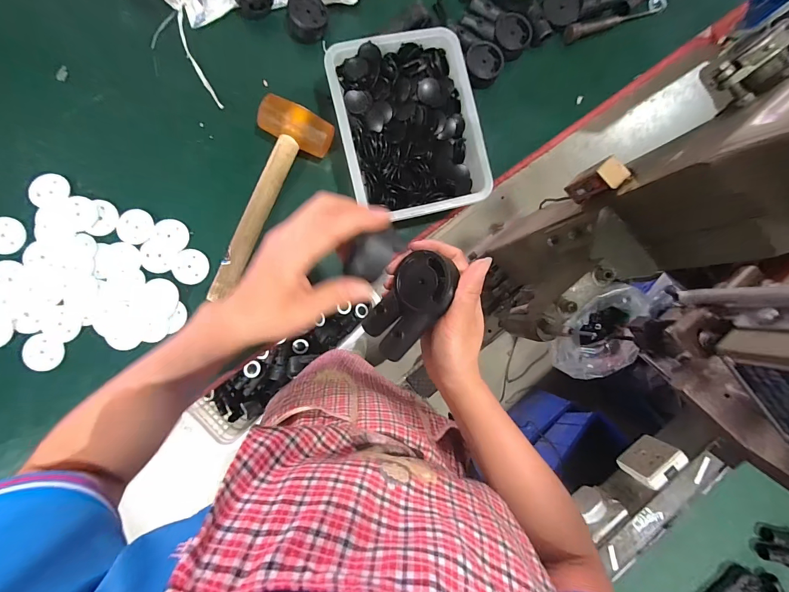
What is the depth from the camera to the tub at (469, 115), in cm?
48.7
